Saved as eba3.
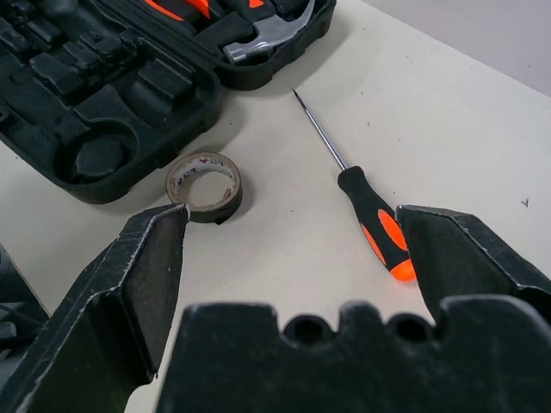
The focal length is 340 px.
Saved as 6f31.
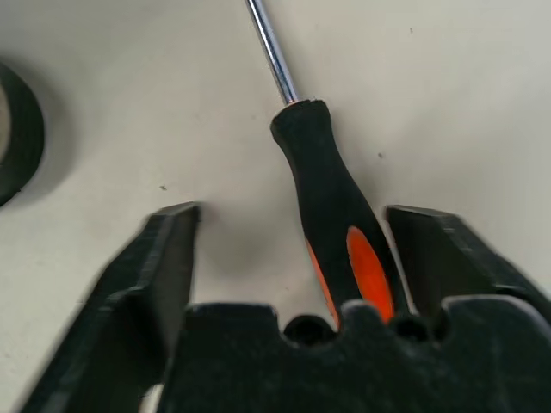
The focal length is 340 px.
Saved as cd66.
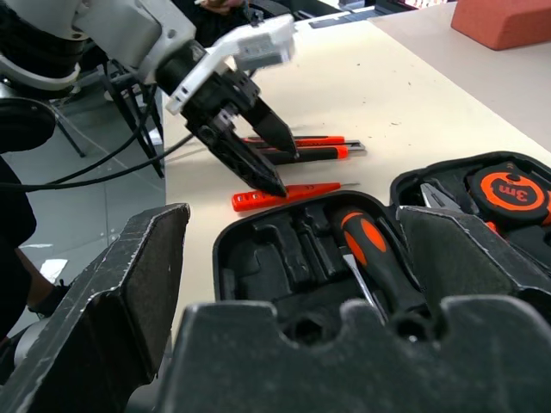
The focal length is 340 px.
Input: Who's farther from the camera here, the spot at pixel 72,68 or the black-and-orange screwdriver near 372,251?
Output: The spot at pixel 72,68.
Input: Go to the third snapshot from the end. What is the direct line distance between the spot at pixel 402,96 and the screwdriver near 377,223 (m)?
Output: Around 0.117 meters.
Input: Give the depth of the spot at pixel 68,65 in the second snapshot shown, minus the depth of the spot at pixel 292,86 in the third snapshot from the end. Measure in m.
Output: -0.187 meters.
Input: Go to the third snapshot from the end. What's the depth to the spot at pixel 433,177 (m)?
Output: Around 0.236 meters.
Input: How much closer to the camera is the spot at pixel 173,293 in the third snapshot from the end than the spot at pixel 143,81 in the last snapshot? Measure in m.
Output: 0.184 meters.
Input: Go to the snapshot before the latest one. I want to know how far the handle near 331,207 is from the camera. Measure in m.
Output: Around 0.097 meters.
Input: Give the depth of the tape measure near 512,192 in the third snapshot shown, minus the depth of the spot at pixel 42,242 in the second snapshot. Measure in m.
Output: 0.158 meters.
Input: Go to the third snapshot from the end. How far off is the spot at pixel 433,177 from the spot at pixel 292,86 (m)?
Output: Around 0.134 meters.
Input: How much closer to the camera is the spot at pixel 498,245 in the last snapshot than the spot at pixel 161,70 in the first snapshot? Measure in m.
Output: 0.211 meters.
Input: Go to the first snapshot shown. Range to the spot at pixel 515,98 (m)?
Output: Around 0.255 meters.
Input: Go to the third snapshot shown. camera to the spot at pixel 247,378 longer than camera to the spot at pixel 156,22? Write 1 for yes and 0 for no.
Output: 0
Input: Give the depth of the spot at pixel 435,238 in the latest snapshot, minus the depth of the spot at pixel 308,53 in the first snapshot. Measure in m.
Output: -0.215 meters.
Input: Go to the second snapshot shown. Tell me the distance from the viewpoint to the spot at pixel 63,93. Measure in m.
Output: Around 0.099 meters.
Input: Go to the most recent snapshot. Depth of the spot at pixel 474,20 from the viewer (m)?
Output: Around 0.492 meters.
